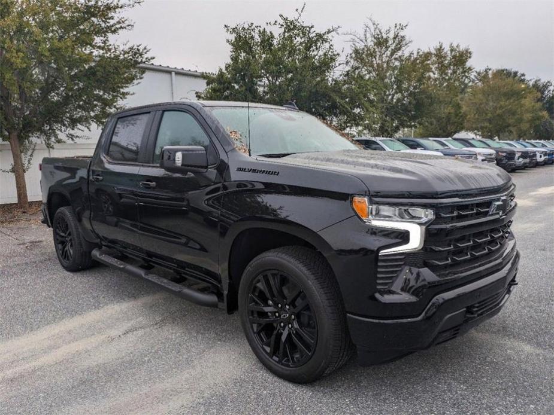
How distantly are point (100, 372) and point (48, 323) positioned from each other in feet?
3.72

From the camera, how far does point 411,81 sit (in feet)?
77.0

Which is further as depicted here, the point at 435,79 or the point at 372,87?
the point at 435,79

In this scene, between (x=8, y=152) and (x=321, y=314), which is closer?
(x=321, y=314)

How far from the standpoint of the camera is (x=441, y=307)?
91.6 inches

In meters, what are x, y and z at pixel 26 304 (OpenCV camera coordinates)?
(-2.44, 0.94, 4.25)

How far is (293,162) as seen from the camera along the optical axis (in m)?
2.80

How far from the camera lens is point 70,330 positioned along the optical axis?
12.0 ft

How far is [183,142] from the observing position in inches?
140

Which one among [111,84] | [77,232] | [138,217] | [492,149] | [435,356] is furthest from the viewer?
[492,149]

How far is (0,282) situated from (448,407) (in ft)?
15.6

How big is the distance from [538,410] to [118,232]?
141 inches

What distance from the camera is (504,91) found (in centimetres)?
3262

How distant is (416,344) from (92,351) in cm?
237

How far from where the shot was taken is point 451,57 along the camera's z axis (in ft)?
90.3

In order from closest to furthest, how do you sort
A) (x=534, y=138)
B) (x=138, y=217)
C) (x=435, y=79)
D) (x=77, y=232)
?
1. (x=138, y=217)
2. (x=77, y=232)
3. (x=435, y=79)
4. (x=534, y=138)

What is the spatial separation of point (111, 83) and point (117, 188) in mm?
6326

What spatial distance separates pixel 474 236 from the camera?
8.42 ft

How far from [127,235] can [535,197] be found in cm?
1111

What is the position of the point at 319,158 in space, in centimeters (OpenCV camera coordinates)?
(30, -35, 312)

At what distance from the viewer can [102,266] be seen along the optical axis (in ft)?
17.9

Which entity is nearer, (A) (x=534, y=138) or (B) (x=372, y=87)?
(B) (x=372, y=87)

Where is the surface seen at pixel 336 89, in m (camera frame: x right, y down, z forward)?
(1.76, -3.46, 12.85)
